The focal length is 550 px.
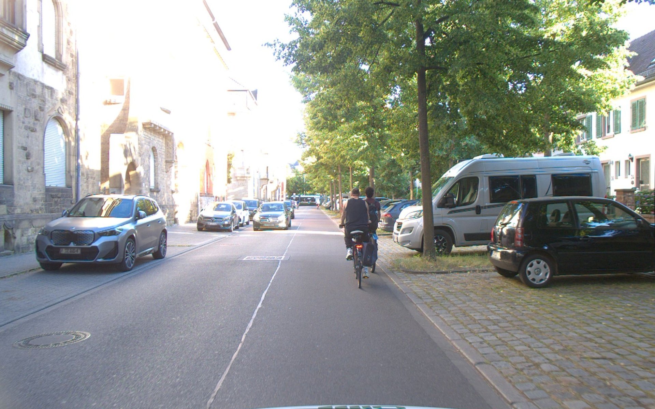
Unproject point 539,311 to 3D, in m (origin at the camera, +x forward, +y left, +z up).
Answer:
(7.12, -2.67, -1.36)

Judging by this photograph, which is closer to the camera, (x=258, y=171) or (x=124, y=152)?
(x=124, y=152)

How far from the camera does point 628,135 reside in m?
28.2

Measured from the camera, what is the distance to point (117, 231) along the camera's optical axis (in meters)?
11.6

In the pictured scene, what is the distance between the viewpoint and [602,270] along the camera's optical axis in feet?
30.4

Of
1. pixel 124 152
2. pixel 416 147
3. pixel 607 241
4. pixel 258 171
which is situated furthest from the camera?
pixel 258 171

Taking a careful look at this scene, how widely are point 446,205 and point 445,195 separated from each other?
0.79 feet

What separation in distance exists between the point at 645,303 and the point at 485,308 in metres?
2.13

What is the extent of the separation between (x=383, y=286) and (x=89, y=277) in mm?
5827

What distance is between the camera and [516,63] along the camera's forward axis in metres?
11.1

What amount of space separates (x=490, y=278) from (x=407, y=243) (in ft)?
14.0

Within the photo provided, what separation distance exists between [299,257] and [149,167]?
1523 centimetres

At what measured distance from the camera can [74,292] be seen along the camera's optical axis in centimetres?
921

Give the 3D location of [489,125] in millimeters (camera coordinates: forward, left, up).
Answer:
(11983, -3403, 1566)

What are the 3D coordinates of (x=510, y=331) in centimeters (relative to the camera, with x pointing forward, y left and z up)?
(633, -204, -143)

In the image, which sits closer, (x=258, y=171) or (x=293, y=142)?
(x=293, y=142)

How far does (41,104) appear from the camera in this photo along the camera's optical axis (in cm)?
1602

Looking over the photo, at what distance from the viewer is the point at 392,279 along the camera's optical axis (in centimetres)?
1063

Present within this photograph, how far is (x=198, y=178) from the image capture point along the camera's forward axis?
37951 mm

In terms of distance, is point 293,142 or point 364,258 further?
point 293,142

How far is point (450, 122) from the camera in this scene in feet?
38.0

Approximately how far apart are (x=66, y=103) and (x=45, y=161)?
7.30 ft

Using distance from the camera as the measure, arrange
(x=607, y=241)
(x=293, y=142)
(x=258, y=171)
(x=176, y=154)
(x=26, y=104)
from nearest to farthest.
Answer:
(x=607, y=241)
(x=26, y=104)
(x=176, y=154)
(x=293, y=142)
(x=258, y=171)
